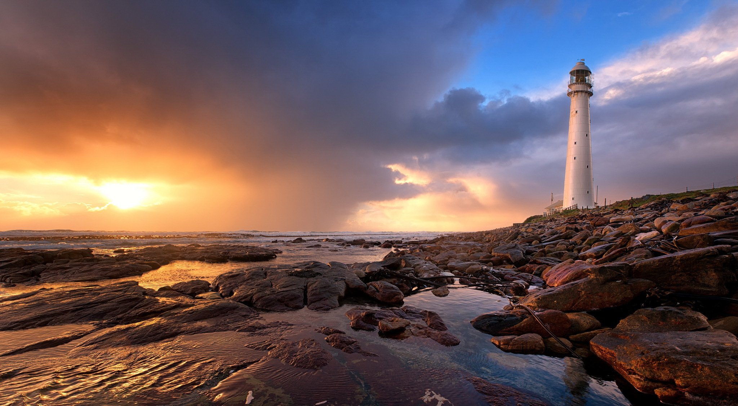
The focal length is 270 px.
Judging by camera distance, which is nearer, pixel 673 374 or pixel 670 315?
pixel 673 374

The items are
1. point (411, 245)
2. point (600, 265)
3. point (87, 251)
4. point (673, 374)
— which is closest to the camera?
point (673, 374)

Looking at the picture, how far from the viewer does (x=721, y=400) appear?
3.34 meters

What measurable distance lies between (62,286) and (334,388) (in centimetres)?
1258

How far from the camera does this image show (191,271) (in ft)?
46.8

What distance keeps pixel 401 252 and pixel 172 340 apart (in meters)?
17.6

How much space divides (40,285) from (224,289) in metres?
7.96

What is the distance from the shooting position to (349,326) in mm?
6488

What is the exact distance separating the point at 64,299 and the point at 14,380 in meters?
5.08

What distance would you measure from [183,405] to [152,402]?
1.47ft

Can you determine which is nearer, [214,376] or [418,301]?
[214,376]

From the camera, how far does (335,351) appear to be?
507cm

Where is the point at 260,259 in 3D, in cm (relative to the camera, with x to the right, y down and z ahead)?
(-847, 440, 2088)

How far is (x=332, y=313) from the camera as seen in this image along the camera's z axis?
7.57 metres

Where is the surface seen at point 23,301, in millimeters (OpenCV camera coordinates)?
(-9662, 2767, 7492)

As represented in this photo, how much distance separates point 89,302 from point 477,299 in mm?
11279

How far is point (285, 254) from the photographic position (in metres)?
25.4

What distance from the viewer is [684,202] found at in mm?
18391

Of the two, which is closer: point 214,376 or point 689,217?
point 214,376

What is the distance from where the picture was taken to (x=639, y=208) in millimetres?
21891

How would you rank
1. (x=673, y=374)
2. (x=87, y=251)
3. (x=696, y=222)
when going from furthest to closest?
(x=87, y=251) > (x=696, y=222) > (x=673, y=374)

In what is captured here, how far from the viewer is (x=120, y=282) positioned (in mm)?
10609

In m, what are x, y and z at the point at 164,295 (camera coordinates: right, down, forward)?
(-6.47, 2.93, 8.48)
